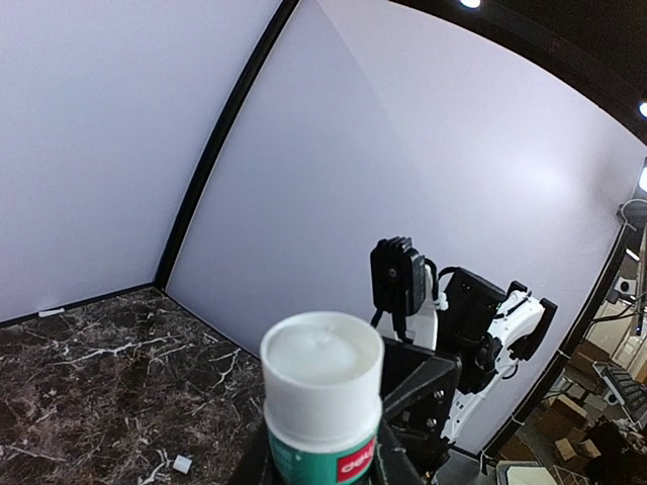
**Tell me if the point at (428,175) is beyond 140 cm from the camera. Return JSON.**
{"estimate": false}

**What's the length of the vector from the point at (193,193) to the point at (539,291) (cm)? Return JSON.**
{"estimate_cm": 89.3}

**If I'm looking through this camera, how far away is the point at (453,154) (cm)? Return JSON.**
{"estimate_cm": 71.0}

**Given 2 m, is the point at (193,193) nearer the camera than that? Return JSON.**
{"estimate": true}

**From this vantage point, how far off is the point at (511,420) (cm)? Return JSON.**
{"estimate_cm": 70.1}

